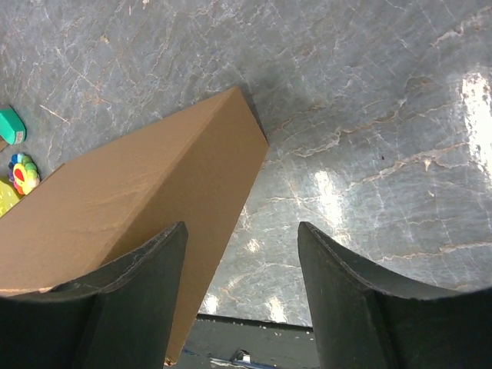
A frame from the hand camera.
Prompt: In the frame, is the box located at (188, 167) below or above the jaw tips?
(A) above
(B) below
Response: (A)

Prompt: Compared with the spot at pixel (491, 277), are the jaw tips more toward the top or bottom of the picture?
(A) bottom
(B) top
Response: (B)

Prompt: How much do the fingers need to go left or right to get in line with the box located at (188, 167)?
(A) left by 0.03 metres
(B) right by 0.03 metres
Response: (A)

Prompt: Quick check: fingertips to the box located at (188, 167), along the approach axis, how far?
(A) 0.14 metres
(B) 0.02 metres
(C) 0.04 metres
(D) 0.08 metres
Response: (C)

